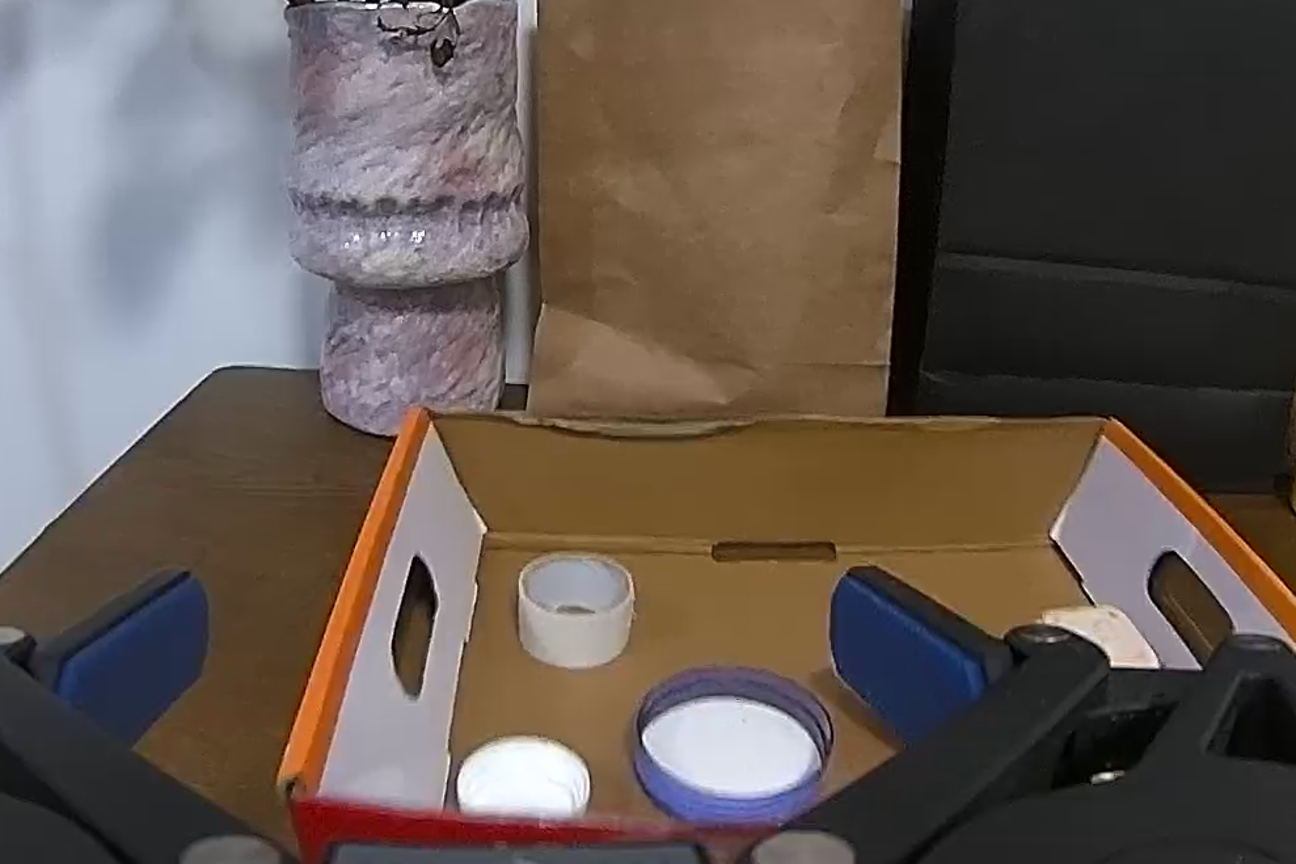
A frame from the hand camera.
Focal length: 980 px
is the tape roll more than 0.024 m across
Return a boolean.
true
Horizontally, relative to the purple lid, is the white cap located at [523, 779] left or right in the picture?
left
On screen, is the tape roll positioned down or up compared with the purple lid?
up
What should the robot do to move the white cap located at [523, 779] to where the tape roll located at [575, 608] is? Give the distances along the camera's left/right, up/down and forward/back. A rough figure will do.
0.02 m right, 0.03 m up and 0.09 m forward
